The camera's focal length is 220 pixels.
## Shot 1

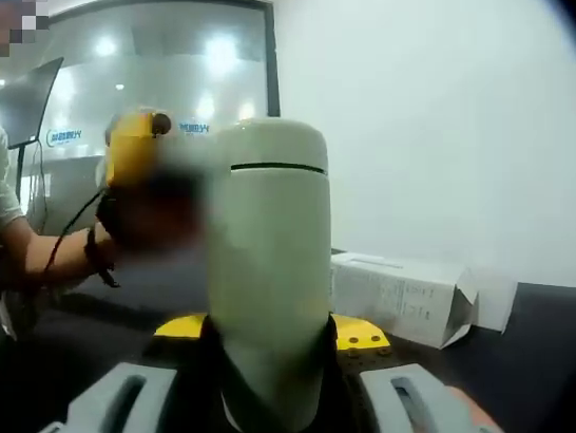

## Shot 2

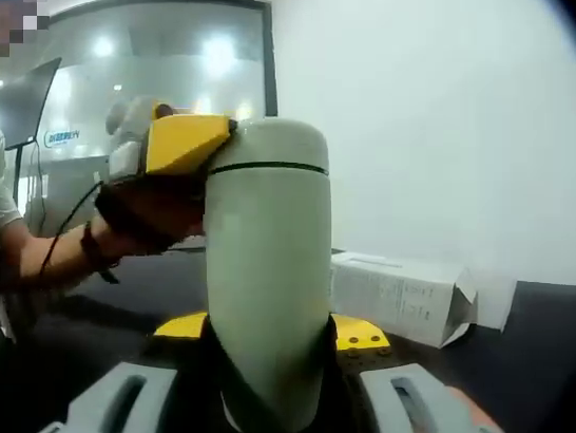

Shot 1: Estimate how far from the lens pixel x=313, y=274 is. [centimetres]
8.3

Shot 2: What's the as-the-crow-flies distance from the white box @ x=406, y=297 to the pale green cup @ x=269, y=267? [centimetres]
17.1

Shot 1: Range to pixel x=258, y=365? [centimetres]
7.8

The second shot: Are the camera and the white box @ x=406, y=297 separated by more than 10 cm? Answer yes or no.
Yes

